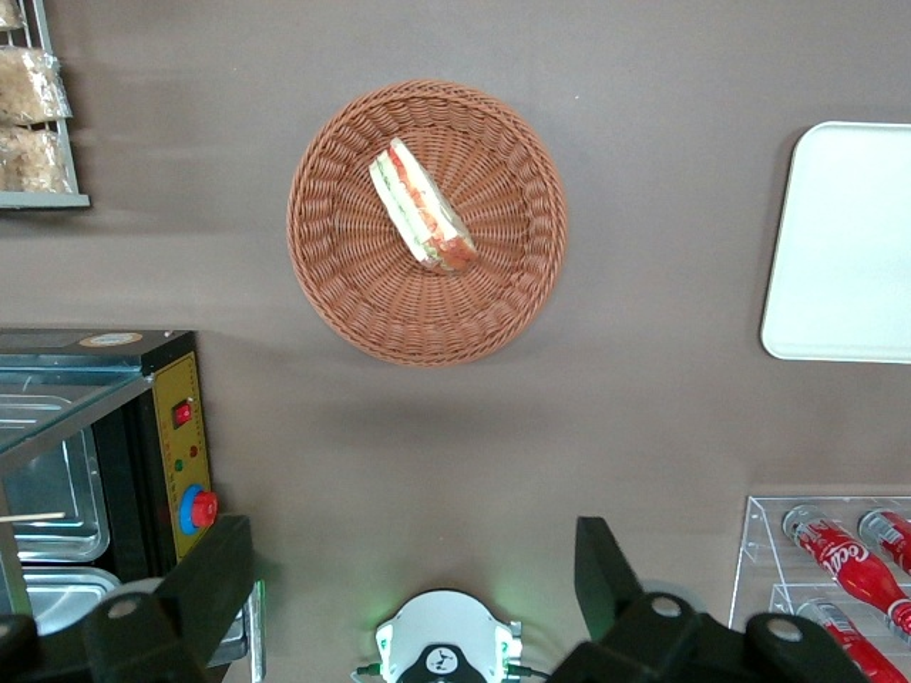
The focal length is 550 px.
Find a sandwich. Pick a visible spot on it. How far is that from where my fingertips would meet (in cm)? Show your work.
Where the fingertips would meet: pixel (418, 525), depth ≈ 16.3 cm
Sandwich: pixel (432, 228), depth ≈ 51.1 cm
Forward = object depth - fingertip depth = 51.1 - 16.3 = 34.8 cm
Right of the fingertips ≈ -1.3 cm
Down from the fingertips ≈ -16.4 cm
Total distance = sqrt(forward^2 + right^2 + down^2) = sqrt(34.8^2 + (-1.3)^2 + (-16.4)^2) = 38.5 cm
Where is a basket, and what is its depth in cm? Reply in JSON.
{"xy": [406, 313], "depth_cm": 64.1}
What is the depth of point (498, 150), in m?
0.59
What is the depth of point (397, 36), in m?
0.58
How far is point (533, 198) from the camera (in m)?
0.59
